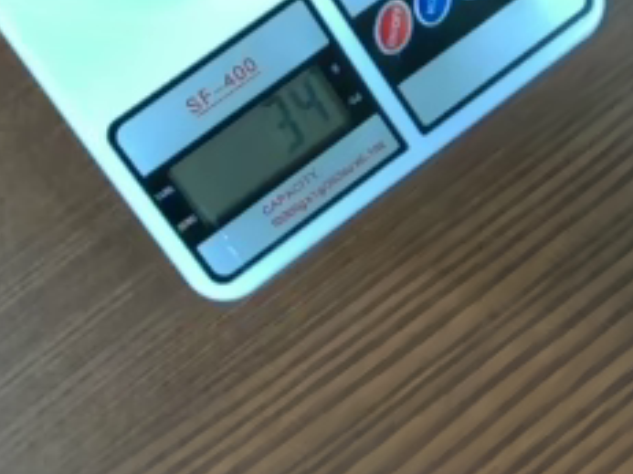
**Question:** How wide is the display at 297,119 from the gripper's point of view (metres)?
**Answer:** 0.019 m wide.

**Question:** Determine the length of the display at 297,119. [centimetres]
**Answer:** 5.1 cm.

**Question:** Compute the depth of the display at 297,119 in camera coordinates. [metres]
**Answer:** It's roughly 0.251 m from the lens.

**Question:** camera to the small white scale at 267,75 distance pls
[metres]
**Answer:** Roughly 0.248 m.

